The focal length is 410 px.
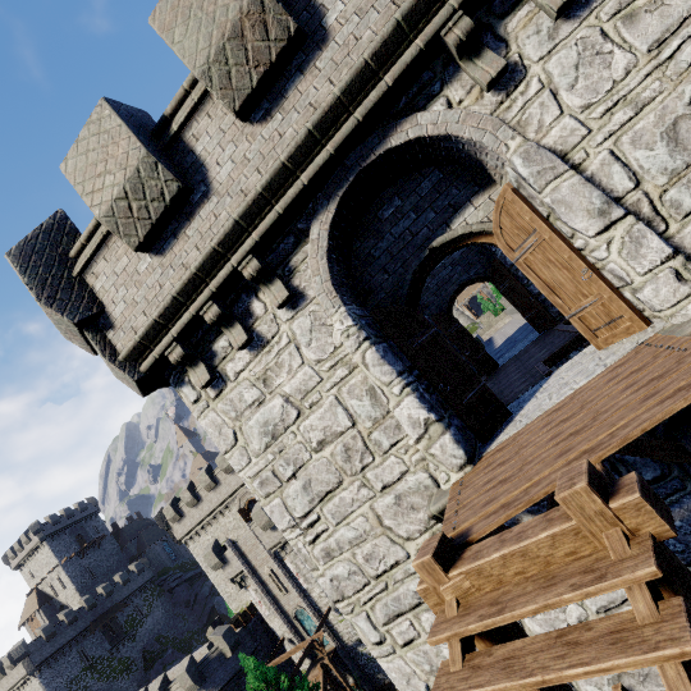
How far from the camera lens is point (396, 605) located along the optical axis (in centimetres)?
616

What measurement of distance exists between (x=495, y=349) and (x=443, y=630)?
19.1m

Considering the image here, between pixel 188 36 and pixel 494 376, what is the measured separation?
10264 millimetres

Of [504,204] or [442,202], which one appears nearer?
[504,204]

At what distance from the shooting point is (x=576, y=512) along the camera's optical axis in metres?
2.71

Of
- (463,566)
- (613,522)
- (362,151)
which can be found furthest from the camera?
(362,151)

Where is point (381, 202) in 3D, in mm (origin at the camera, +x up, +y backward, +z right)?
(2379, -6994, 606)

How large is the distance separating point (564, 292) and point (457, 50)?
346 centimetres

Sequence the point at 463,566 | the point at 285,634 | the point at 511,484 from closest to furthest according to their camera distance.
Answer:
the point at 463,566 < the point at 511,484 < the point at 285,634

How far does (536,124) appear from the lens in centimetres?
522

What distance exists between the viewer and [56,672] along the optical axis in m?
50.2

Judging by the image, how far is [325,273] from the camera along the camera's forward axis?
6.13 metres

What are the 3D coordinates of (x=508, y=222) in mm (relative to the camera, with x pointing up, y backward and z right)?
(1778, -6066, 2363)

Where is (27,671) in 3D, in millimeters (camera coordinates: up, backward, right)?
(-40315, -48310, -39337)

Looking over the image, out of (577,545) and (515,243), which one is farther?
(515,243)

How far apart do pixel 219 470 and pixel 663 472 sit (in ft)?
128

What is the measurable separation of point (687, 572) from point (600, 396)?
2003mm

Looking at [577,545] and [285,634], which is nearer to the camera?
[577,545]

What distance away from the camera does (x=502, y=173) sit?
583 cm

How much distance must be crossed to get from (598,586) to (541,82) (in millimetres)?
5473

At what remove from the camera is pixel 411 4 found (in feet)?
16.7

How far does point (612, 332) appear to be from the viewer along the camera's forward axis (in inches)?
225

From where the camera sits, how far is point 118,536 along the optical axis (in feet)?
243
